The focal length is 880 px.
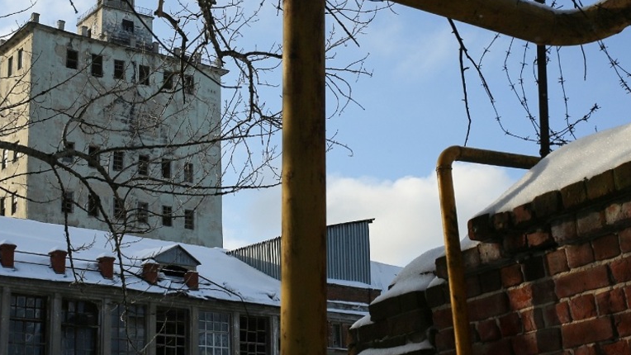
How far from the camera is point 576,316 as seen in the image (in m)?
3.01

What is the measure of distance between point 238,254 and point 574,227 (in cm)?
3091

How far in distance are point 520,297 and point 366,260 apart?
2933 centimetres

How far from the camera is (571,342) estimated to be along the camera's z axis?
9.88 ft

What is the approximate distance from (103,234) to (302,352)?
28.8 metres

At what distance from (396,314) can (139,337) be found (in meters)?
24.8

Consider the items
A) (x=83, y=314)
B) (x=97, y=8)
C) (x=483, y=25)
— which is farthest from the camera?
(x=97, y=8)

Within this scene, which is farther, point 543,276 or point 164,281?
point 164,281

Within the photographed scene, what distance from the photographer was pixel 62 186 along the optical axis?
6279mm

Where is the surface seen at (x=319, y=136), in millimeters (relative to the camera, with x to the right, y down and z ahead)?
(13, -145, 3132)

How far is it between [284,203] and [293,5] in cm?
75

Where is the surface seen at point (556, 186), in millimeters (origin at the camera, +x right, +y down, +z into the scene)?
(857, 31, 3135)

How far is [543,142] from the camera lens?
6079 mm

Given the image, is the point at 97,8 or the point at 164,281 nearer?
the point at 164,281

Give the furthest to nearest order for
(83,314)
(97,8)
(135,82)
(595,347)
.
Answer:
(97,8)
(83,314)
(135,82)
(595,347)

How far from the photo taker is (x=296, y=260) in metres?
3.04

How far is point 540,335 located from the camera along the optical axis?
3124 mm

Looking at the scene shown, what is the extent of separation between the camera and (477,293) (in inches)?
133

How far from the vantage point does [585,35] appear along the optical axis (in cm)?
375

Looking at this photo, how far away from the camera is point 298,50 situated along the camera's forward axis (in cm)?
320

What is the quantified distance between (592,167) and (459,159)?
0.74 metres

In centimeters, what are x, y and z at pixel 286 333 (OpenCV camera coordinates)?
(-10, 53, 304)

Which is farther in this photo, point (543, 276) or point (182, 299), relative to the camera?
point (182, 299)
